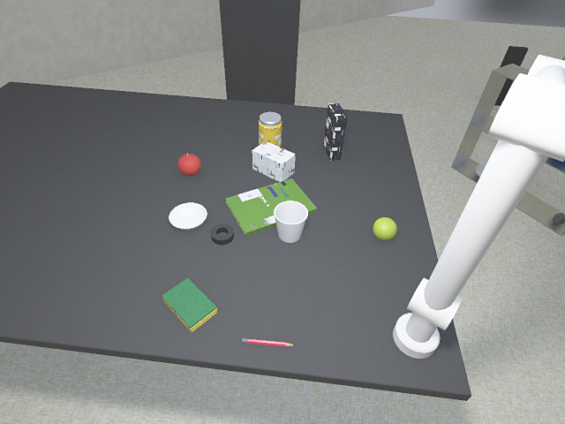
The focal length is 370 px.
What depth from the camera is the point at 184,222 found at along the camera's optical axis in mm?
1036

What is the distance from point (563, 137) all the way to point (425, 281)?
0.406 metres

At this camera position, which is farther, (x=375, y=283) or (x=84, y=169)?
(x=84, y=169)

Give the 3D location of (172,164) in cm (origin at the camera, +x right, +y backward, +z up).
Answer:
(-36.7, -123.2, 15.8)

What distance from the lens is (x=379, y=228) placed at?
98.3 centimetres

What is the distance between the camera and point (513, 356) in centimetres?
145.6

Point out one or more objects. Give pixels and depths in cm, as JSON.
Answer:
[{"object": "sponge", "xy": [190, 304], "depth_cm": 82.4}, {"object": "bowl", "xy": [188, 215], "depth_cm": 105.4}, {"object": "cup", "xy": [290, 215], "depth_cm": 101.8}]

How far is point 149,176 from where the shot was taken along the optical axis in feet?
3.887

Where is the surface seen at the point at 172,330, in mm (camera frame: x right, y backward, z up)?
(-239, -803, -258)

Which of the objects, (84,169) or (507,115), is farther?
(84,169)

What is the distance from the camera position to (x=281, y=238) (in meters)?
1.001

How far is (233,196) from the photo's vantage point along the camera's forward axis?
110.6cm

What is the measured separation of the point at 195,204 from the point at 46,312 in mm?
438

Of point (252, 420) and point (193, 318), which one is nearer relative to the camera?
point (193, 318)

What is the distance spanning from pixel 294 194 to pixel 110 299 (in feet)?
1.863

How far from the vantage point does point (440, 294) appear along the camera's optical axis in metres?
0.636

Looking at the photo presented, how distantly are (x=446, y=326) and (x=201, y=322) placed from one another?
49.5 cm

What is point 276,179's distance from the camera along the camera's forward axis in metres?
1.185
